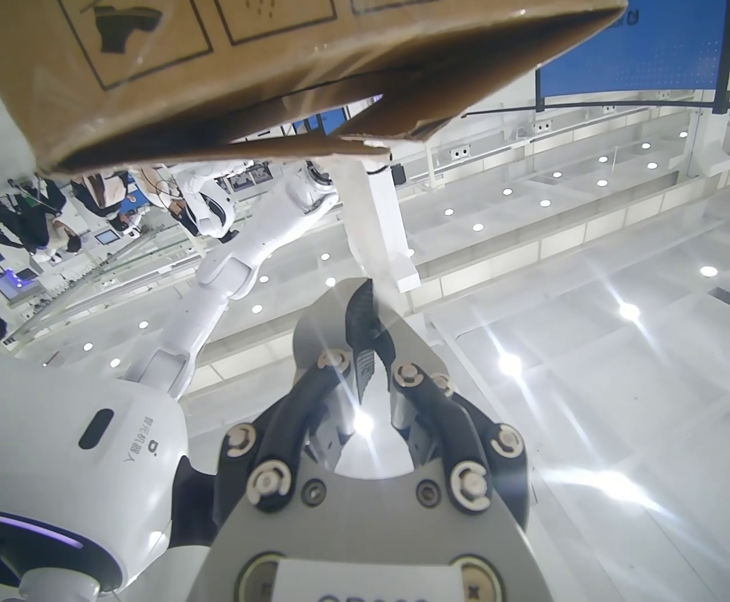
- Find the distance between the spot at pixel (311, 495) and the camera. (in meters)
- around 0.06 m
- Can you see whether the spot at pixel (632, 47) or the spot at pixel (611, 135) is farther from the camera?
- the spot at pixel (611, 135)
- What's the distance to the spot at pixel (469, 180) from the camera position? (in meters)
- around 6.20 m
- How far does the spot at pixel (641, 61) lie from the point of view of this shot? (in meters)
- around 1.46 m
